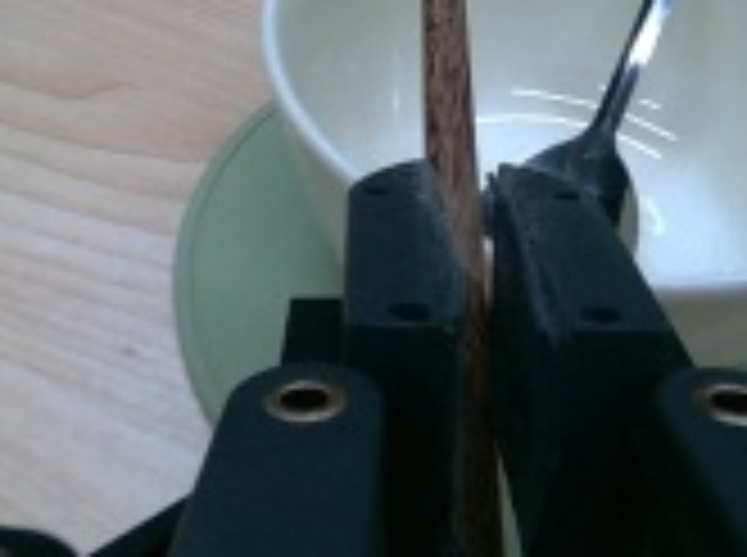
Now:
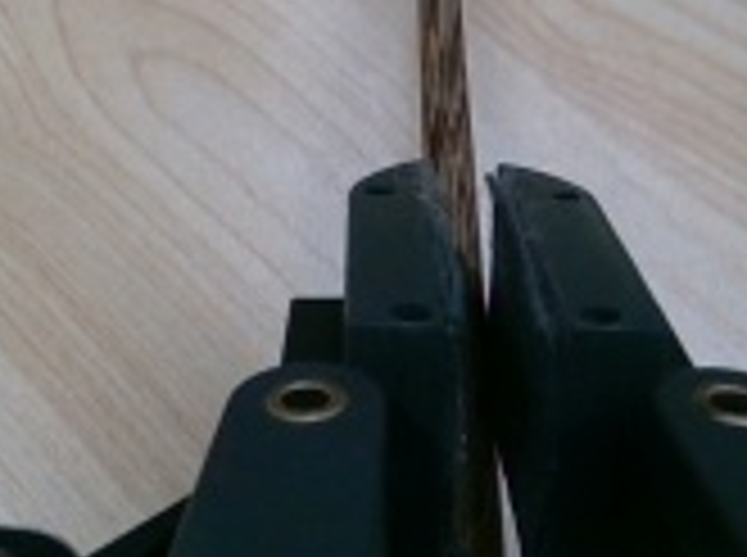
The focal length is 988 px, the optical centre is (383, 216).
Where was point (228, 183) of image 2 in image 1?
out of view
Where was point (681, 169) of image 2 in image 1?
out of view
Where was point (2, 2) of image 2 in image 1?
out of view
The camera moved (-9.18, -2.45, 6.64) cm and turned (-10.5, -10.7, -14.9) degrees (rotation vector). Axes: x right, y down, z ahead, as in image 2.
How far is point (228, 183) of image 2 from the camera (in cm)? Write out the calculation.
In image 1: out of view, so can't triangulate
Estimated depth ≈ 15.0 cm
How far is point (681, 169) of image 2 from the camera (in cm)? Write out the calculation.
In image 1: out of view, so can't triangulate
Estimated depth ≈ 15.4 cm
